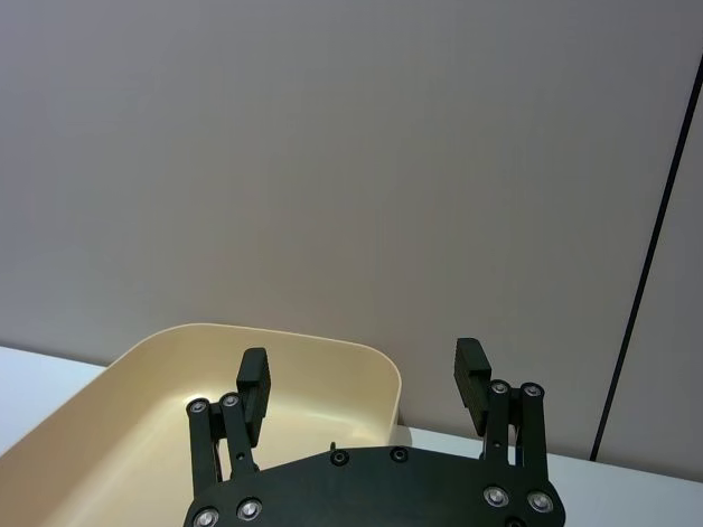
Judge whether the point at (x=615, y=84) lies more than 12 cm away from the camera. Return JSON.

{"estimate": true}

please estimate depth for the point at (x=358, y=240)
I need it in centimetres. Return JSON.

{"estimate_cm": 35.3}

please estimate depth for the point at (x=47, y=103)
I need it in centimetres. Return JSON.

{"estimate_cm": 37.3}

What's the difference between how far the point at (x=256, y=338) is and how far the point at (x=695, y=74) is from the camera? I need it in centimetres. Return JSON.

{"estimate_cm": 15.4}

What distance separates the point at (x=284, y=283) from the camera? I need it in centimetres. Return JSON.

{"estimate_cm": 39.0}

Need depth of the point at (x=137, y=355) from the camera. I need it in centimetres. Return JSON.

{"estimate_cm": 39.9}

